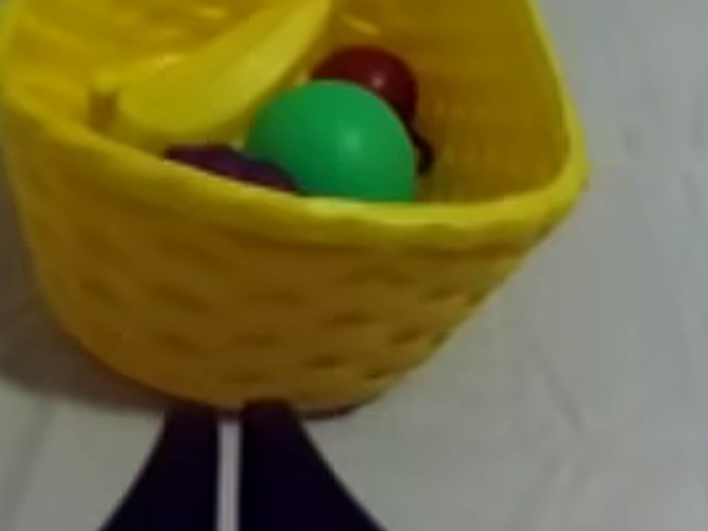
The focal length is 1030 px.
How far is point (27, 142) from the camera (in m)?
0.287
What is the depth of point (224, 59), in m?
0.417
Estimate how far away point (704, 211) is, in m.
0.413
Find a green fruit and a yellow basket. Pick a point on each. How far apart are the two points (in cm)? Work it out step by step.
Green fruit: pixel (327, 131), depth ≈ 36.1 cm
Yellow basket: pixel (239, 290), depth ≈ 28.5 cm
Offset across the image ≈ 5.7 cm
Depth offset = 36.1 − 28.5 = 7.6 cm
Straight-line distance = √(offset across the image² + depth offset²) = √(5.7² + 7.6²) = 9.5 cm
